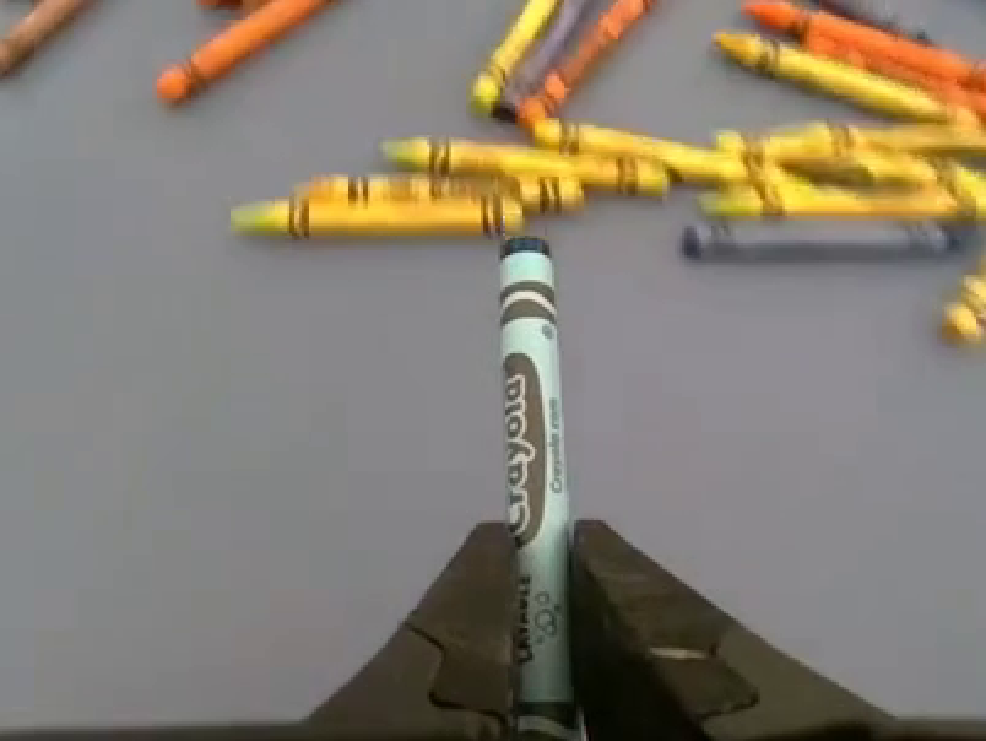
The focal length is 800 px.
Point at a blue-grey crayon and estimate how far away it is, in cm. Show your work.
Location: (756, 241)
Edge pixels: (683, 239), (965, 239)
Apparent size = 965 - 683 = 282 px
Real size ≈ 8.8 cm
Distance = focal length × real size / apparent size = 800 × 8.8 / 282 = 25.0 cm
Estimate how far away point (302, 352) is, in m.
0.240
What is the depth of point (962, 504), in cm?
22.2
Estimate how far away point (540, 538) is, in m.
0.100
